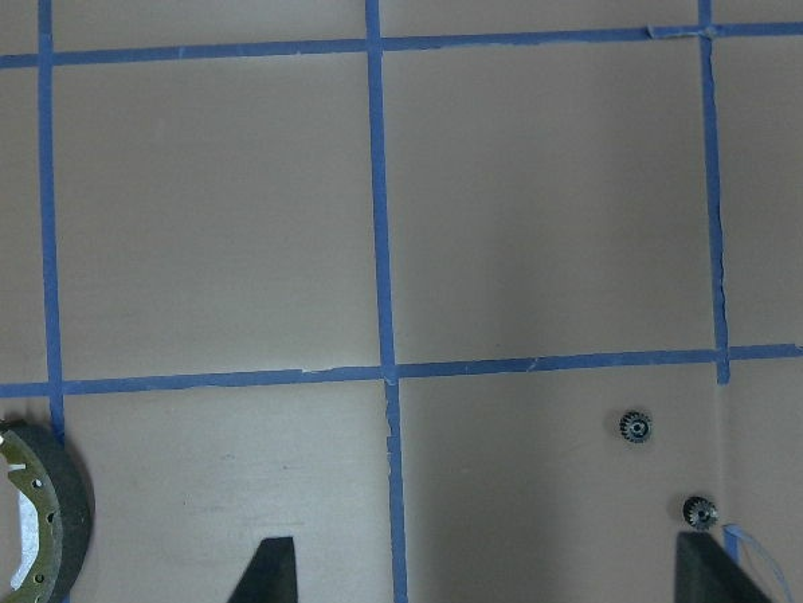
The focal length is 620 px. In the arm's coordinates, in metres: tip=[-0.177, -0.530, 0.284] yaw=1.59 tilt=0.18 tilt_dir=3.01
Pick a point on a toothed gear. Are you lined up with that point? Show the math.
Toothed gear: at (700, 511)
Where the gripper would land: (443, 431)
Error right in the picture ≈ 0.183 m
Error up in the picture ≈ -0.059 m
Picture right, in the arm's axes = (cos(yaw), sin(yaw)) = (cos(1.59), sin(1.59)) = (-0.019, 1.000)
Picture up, in the arm's axes = (-sin(yaw), cos(yaw)) = (-1.000, -0.019)
Move = error right * picture right + error up * picture up = 0.183 * (-0.019, 1.000) + (-0.059) * (-1.000, -0.019) = (0.056, 0.184) m
Goal = tip + move = (-0.177, -0.530) + (0.056, 0.184) = (-0.121, -0.346) m
Length of the move = sqrt(0.056^2 + 0.184^2) = 0.192 m
Lined up (within 0.02 m)? 0.192 >= 0.02, so no
